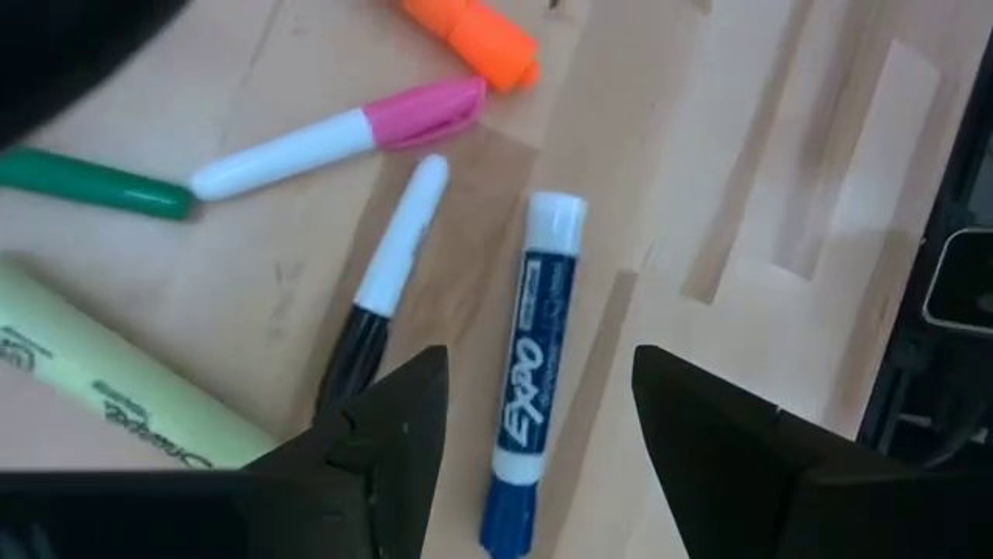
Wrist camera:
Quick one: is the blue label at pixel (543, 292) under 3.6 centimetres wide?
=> yes
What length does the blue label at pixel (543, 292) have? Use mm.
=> 63 millimetres
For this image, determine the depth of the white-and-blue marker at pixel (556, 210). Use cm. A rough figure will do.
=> 16 centimetres
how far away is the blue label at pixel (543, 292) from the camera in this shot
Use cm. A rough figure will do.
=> 16 centimetres
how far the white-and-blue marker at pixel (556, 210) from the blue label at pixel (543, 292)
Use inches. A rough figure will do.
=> 1 inch
